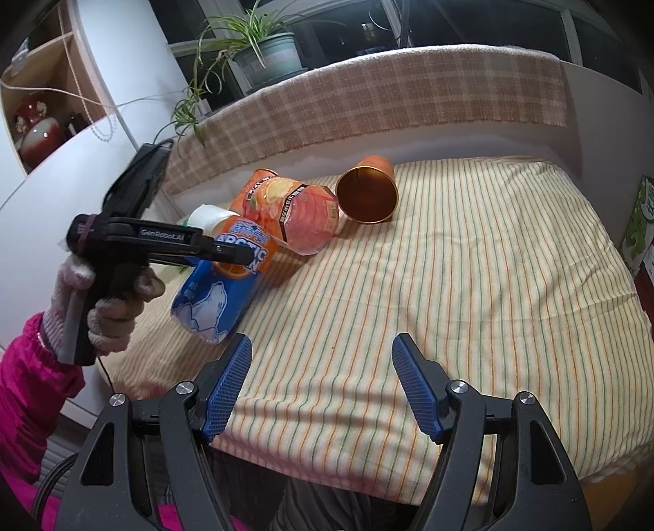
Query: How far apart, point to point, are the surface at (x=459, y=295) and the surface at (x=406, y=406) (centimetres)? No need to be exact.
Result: That's roughly 10 centimetres.
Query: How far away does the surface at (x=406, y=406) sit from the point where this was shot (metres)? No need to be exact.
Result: About 0.14 metres.
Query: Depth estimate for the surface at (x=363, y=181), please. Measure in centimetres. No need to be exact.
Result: It's roughly 28 centimetres from the lens.
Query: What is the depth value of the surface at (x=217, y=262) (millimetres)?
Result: Looks like 201 millimetres.
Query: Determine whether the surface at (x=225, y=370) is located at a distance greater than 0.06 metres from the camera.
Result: Yes.
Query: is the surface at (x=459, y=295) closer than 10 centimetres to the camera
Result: No.
